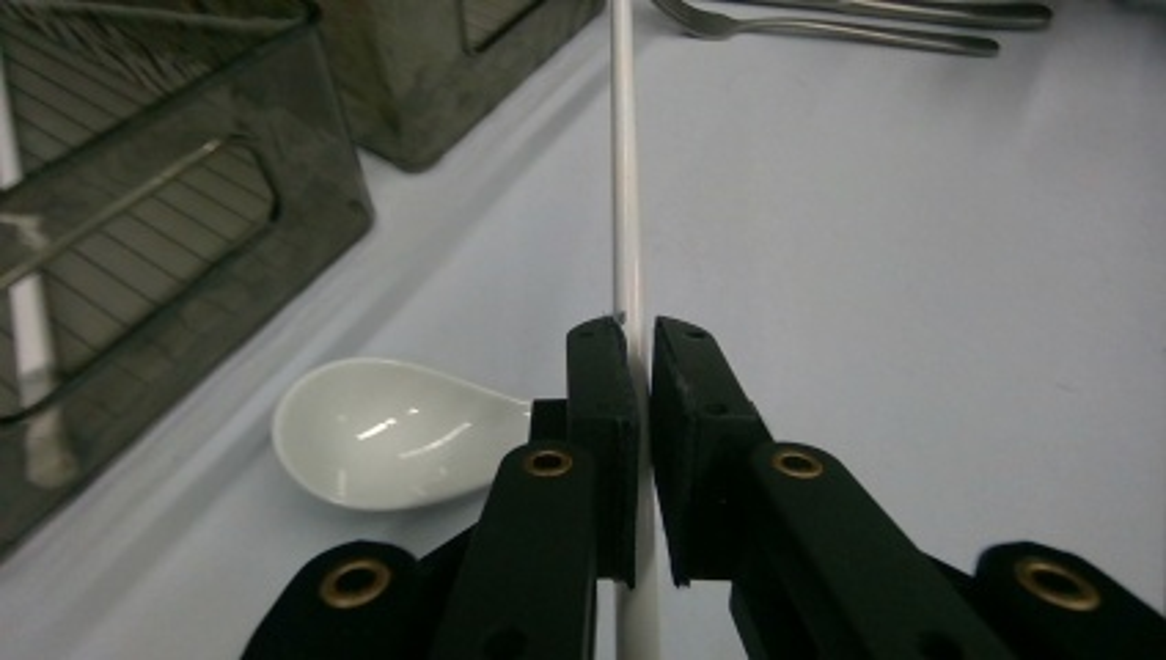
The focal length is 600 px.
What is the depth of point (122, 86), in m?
0.246
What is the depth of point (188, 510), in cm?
16.3
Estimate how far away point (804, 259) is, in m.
0.221
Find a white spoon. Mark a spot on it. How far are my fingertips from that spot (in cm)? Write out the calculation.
Where the fingertips would meet: at (634, 369), depth ≈ 11.4 cm
White spoon: at (394, 435), depth ≈ 16.2 cm
Forward = object depth - fingertip depth = 16.2 - 11.4 = 4.8 cm
Right of the fingertips ≈ -6.1 cm
Down from the fingertips ≈ 2.1 cm
Total distance = √(forward² + right² + down²) = √(4.8² + (-6.1)² + 2.1²) = 8.0 cm
